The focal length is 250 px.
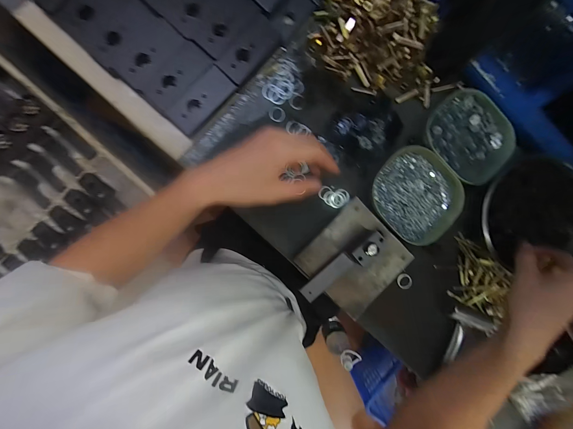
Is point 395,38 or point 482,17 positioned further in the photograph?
point 482,17

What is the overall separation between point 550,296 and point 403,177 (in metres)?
0.247

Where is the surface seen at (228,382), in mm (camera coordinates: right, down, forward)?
(-55, 160, 235)

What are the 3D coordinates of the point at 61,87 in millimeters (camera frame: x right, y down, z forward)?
(-652, -368, 715)

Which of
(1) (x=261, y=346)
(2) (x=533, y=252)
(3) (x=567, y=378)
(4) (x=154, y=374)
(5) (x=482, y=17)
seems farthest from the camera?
(5) (x=482, y=17)

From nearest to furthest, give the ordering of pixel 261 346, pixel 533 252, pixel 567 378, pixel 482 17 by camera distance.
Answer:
pixel 261 346 < pixel 533 252 < pixel 567 378 < pixel 482 17

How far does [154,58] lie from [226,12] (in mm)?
127

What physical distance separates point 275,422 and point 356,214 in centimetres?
29.7

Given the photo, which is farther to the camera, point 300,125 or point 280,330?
point 300,125

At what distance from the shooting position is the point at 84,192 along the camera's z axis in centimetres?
52.6

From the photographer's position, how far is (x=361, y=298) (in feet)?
1.378

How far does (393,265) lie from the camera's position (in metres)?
0.422

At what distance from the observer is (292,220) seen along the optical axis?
415 mm

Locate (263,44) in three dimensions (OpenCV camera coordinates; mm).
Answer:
(-36, -260, 377)

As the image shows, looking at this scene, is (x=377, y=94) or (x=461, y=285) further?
(x=461, y=285)

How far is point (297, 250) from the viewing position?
1.355 feet

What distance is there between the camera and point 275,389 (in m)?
0.255

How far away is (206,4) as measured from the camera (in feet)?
1.200

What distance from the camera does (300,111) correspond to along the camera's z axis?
417 mm

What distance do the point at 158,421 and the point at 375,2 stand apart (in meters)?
0.537

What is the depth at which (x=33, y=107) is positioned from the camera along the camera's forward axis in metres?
0.495

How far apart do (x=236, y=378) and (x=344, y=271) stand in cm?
23.3
